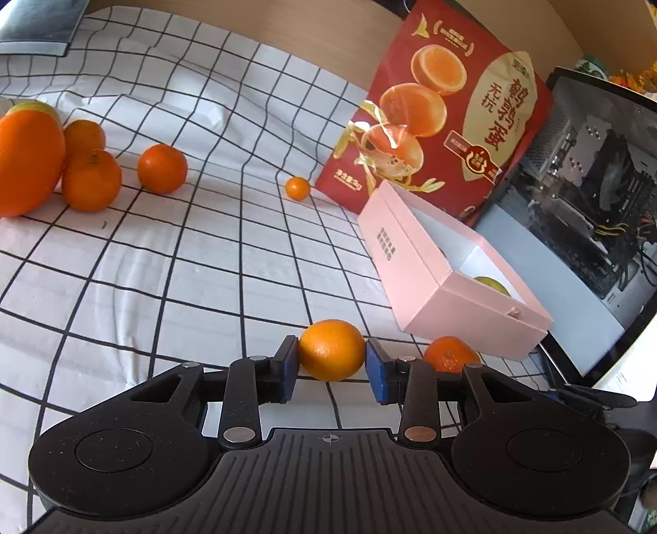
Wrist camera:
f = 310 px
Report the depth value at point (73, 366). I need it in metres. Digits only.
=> 0.096
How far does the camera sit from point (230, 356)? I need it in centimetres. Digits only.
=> 15.1
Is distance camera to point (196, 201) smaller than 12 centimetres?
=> No
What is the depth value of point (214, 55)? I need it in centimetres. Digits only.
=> 32.7
